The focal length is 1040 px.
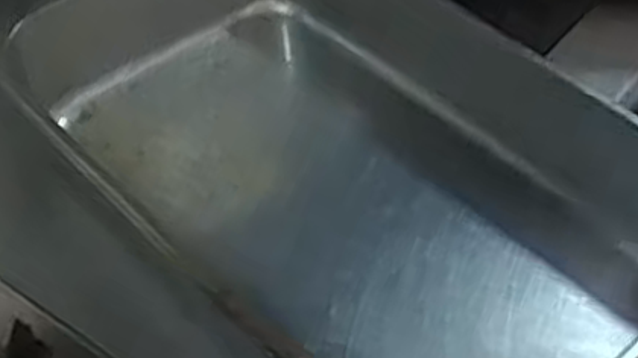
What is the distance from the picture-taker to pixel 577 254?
75.6 centimetres

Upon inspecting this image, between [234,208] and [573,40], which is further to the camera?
[573,40]

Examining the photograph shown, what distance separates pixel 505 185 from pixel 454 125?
6.6 cm

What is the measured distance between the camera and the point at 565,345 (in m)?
0.71

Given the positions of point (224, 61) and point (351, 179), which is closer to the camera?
point (351, 179)

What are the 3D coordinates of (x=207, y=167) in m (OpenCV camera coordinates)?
(-0.088, -0.009, 0.822)

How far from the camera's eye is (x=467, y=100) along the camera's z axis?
0.81 meters

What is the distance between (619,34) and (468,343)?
38.3cm

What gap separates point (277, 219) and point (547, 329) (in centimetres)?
21.3

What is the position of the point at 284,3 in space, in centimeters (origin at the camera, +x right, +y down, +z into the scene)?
(-3.0, -15.5, 91.7)

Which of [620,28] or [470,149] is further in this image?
[620,28]

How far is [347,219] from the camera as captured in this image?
2.547 feet

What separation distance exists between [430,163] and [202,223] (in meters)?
0.19

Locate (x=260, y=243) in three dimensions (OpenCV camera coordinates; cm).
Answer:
(-4.3, 4.7, 76.2)

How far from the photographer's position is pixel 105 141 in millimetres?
832

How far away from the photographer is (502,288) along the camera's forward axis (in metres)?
0.74

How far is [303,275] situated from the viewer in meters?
0.74

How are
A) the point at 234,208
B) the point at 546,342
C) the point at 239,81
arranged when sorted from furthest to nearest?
the point at 239,81 > the point at 234,208 > the point at 546,342

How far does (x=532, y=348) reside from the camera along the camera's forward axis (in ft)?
2.34

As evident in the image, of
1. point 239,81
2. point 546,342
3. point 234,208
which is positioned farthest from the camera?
point 239,81

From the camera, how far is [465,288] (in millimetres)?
746

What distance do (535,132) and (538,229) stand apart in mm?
73

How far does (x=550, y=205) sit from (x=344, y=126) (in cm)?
18.2
